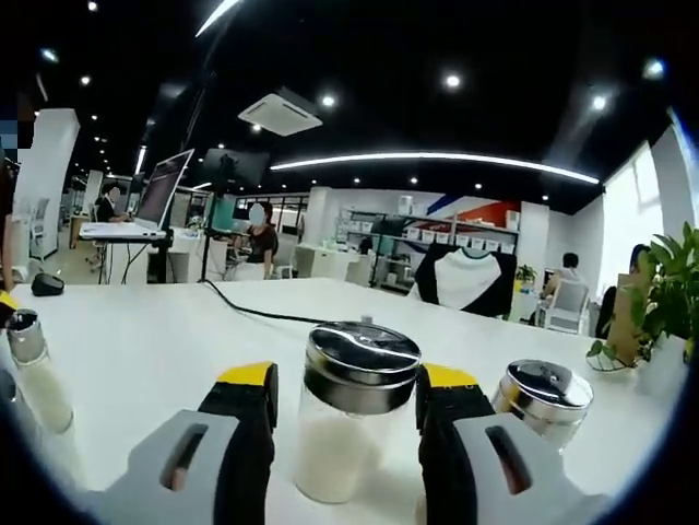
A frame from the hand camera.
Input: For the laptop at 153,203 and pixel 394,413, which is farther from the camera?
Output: the laptop at 153,203
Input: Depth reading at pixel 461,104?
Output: 2.15 m
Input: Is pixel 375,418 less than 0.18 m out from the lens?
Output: yes
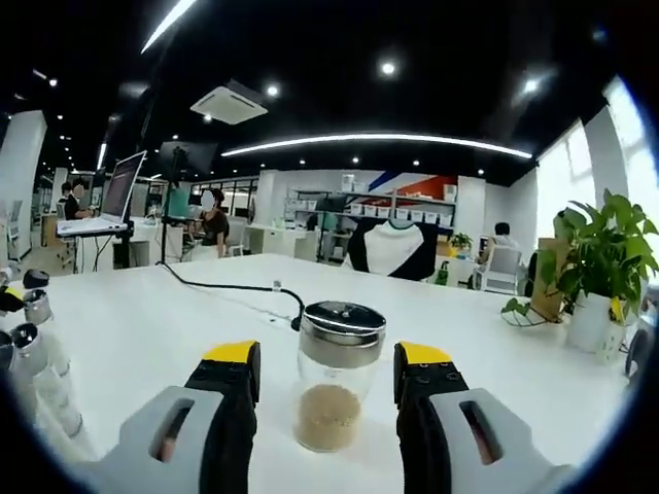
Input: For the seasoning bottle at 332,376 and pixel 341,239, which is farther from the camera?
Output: pixel 341,239
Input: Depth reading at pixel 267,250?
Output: 3.37 m
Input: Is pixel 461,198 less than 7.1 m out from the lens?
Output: yes
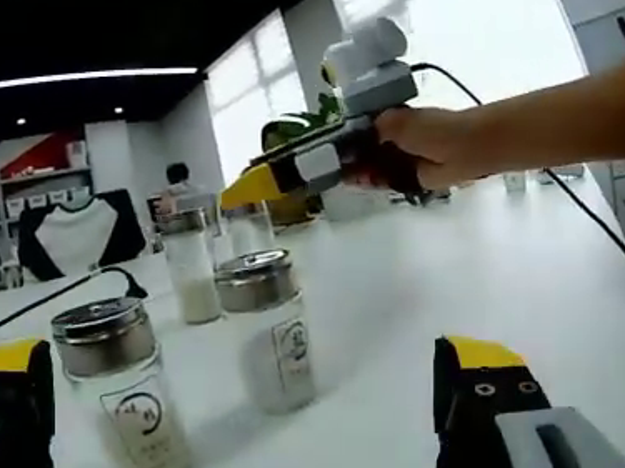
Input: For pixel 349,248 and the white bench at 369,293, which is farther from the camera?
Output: pixel 349,248
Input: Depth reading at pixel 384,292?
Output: 0.35 m
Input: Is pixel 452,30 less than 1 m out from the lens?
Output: no
